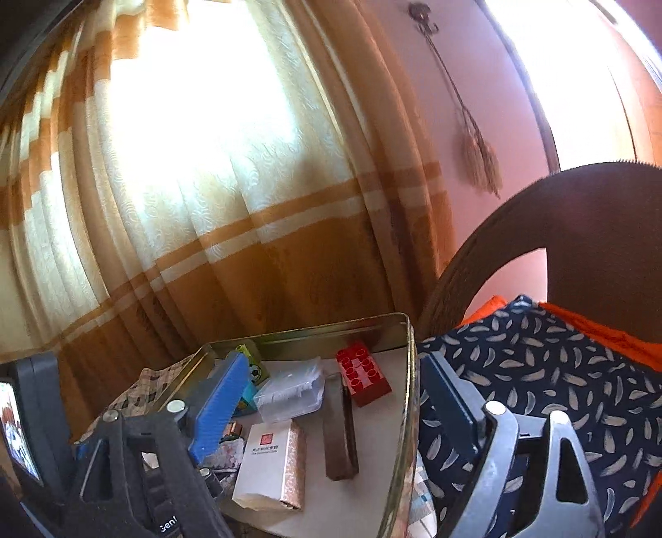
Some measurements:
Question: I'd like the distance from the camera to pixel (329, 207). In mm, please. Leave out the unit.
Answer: 513

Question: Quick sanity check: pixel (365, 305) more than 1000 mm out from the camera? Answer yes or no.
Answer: no

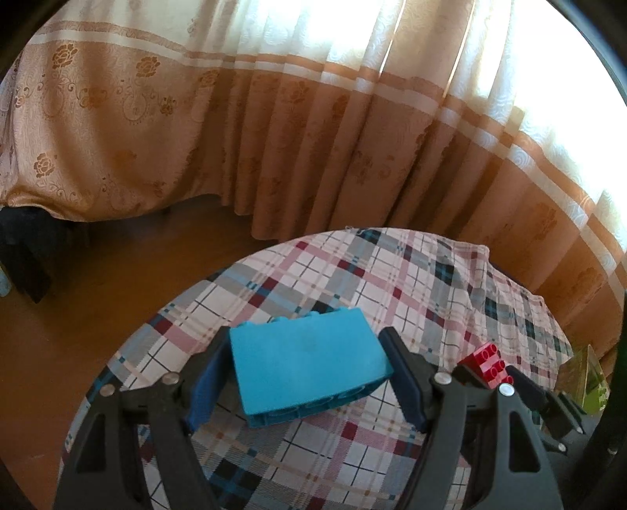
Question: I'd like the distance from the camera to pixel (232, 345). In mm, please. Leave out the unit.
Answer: 89

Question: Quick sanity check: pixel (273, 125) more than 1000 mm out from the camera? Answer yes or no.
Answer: no

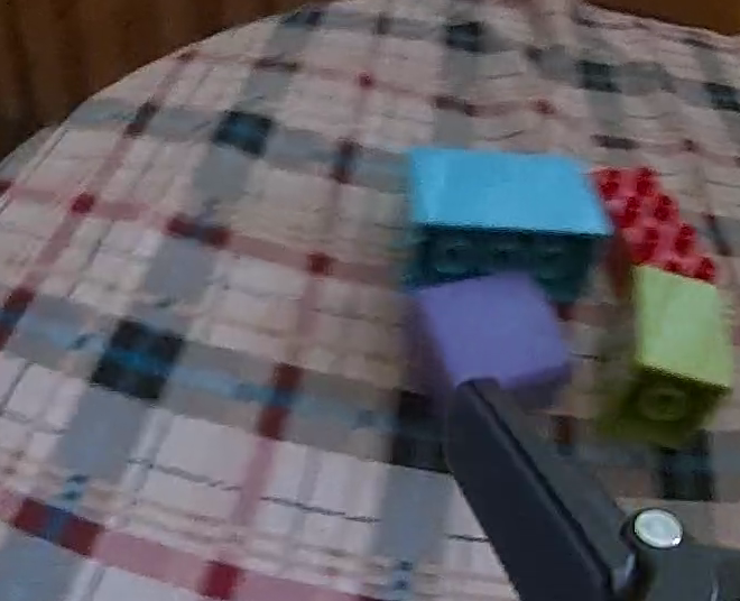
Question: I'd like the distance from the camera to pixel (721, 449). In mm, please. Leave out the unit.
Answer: 193

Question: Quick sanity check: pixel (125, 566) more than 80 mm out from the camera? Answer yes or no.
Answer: yes

